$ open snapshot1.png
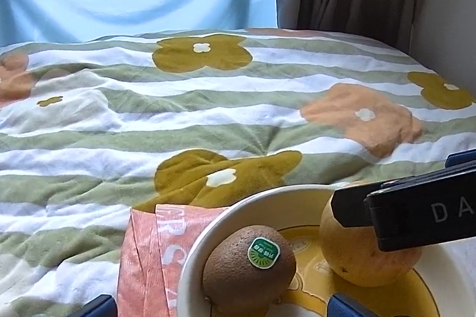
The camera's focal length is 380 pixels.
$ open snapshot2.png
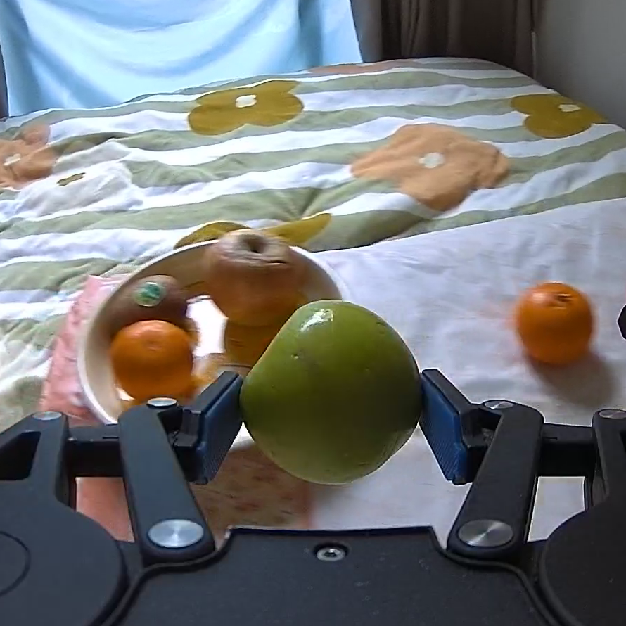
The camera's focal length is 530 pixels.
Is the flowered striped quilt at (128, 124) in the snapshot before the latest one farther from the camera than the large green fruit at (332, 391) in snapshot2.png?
Yes.
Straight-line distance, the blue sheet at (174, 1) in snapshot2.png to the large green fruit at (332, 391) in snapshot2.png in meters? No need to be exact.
1.59
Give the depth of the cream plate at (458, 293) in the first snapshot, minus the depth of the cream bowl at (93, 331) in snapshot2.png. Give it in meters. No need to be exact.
-0.13
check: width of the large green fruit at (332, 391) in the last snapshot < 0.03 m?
No.
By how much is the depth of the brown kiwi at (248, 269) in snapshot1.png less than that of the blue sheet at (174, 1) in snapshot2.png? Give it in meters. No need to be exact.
1.17
